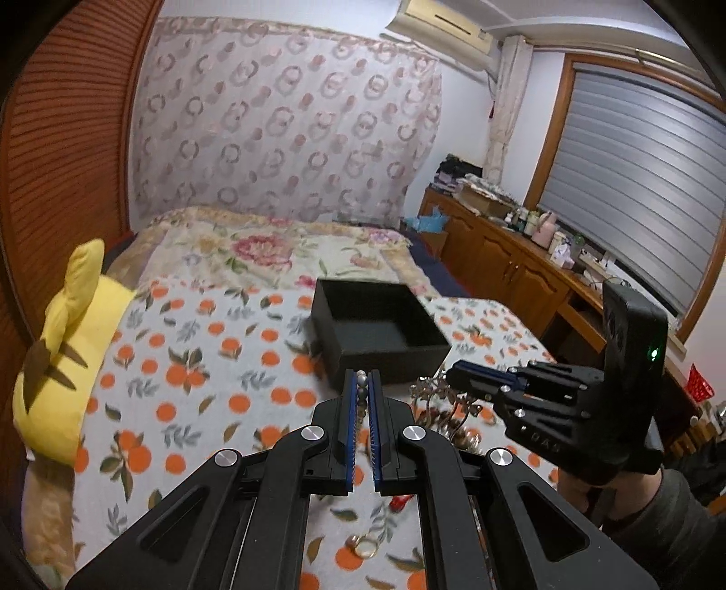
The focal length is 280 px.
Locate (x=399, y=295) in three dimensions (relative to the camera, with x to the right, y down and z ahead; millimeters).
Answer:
(51, -19, 385)

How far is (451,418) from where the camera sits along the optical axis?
10.74 inches

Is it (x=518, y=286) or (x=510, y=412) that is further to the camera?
(x=518, y=286)

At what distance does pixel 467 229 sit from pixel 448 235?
0.20m

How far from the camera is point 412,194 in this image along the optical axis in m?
2.28

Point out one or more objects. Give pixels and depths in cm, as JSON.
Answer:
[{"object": "wooden sideboard", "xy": [508, 259], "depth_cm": 150.7}, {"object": "open black square box", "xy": [377, 336], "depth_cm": 36.6}]

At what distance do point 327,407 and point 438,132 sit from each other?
97.27 inches

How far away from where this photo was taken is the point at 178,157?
1438mm

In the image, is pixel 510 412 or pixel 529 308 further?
pixel 529 308

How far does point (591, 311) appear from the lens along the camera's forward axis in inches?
44.58

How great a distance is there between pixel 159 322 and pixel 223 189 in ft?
6.11

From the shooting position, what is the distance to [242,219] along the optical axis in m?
1.25

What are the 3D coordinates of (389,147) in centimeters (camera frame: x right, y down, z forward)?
(21.2, -125.5, 190.1)

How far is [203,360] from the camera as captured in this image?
0.848ft

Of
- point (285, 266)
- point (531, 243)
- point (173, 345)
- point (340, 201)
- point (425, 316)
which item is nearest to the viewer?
point (173, 345)

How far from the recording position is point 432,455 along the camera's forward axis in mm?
69

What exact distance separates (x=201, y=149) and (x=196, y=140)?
0.283 ft

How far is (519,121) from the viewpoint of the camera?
1634mm
